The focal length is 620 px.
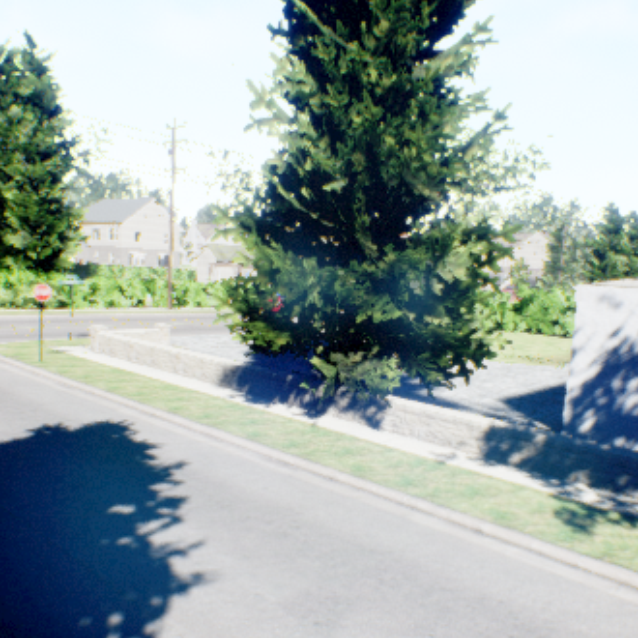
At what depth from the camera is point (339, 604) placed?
635 cm

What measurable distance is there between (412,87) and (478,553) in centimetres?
923

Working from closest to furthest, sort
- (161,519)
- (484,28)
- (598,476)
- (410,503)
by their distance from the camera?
(161,519) < (410,503) < (598,476) < (484,28)

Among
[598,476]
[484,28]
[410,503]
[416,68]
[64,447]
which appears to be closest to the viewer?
[410,503]

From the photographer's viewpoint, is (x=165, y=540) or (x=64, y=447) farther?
(x=64, y=447)

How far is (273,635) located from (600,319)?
10664 mm

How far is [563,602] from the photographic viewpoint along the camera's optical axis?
21.6 feet

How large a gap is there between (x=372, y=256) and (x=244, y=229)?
10.3 feet

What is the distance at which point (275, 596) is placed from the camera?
6457 millimetres

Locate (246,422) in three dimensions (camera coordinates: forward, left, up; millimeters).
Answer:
(13247, 1522, -2251)

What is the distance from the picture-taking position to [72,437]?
38.7 ft

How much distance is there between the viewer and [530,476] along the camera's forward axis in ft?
34.8

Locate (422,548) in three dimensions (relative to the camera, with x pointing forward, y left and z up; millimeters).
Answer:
(7797, -1355, -2982)

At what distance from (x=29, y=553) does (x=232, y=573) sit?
7.78 ft

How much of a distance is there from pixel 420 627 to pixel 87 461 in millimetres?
6701

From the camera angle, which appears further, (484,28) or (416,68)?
(416,68)

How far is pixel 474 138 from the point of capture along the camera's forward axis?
14.2 m

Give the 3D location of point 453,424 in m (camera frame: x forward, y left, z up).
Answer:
(12.03, -2.69, -2.11)

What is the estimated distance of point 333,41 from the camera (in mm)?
13466

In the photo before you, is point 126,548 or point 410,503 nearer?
point 126,548

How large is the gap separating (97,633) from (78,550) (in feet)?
5.96

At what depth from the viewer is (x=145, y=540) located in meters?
7.64

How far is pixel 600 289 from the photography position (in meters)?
13.5
